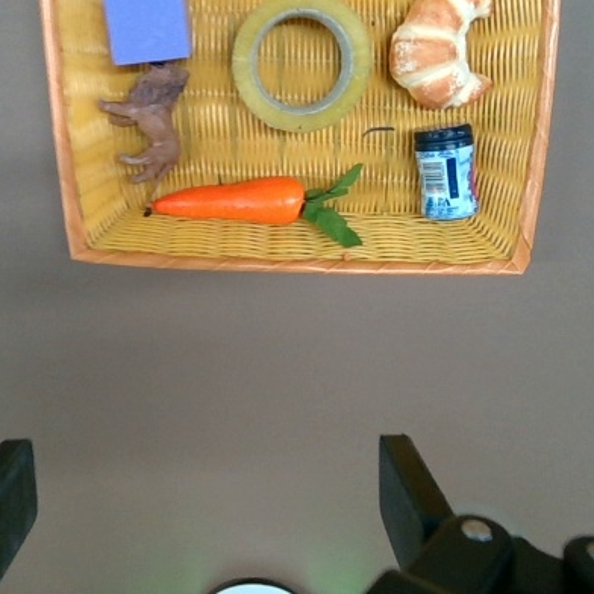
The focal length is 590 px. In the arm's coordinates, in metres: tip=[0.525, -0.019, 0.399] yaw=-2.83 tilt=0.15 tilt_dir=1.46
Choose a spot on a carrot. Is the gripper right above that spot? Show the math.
Carrot: at (276, 200)
Spot straight below the gripper: (256, 196)
Error right in the picture ~ 0.018 m
Error up in the picture ~ -0.003 m
Picture right, in the arm's axes = (cos(yaw), sin(yaw)) = (cos(-2.83), sin(-2.83)) = (-0.952, -0.307)
Picture up, in the arm's axes = (-sin(yaw), cos(yaw)) = (0.307, -0.952)
Move = error right * picture right + error up * picture up = 0.018 * (-0.952, -0.307) + (-0.003) * (0.307, -0.952) = (-0.018, -0.003) m
New position = tip + move = (0.525, -0.019) + (-0.018, -0.003) = (0.507, -0.022) m
Length of the move = sqrt((-0.018)**2 + (-0.003)**2) = 0.018 m
Lined up (within 0.02 m)? 0.018 < 0.02, so yes
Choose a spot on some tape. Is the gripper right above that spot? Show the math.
Tape: at (320, 6)
Spot straight below the gripper: (256, 196)
Error right in the picture ~ 0.052 m
Error up in the picture ~ 0.155 m
Picture right, in the arm's axes = (cos(yaw), sin(yaw)) = (cos(-2.83), sin(-2.83)) = (-0.952, -0.307)
Picture up, in the arm's axes = (-sin(yaw), cos(yaw)) = (0.307, -0.952)
Move = error right * picture right + error up * picture up = 0.052 * (-0.952, -0.307) + 0.155 * (0.307, -0.952) = (-0.002, -0.164) m
New position = tip + move = (0.525, -0.019) + (-0.002, -0.164) = (0.523, -0.183) m
Length of the move = sqrt((-0.002)**2 + (-0.164)**2) = 0.164 m
Lined up (within 0.02 m)? 0.164 >= 0.02, so no
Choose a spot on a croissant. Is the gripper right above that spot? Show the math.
Croissant: at (428, 56)
Spot straight below the gripper: (256, 196)
Error right in the picture ~ 0.139 m
Error up in the picture ~ 0.117 m
Picture right, in the arm's axes = (cos(yaw), sin(yaw)) = (cos(-2.83), sin(-2.83)) = (-0.952, -0.307)
Picture up, in the arm's axes = (-sin(yaw), cos(yaw)) = (0.307, -0.952)
Move = error right * picture right + error up * picture up = 0.139 * (-0.952, -0.307) + 0.117 * (0.307, -0.952) = (-0.096, -0.154) m
New position = tip + move = (0.525, -0.019) + (-0.096, -0.154) = (0.429, -0.173) m
Length of the move = sqrt((-0.096)**2 + (-0.154)**2) = 0.181 m
Lined up (within 0.02 m)? 0.181 >= 0.02, so no
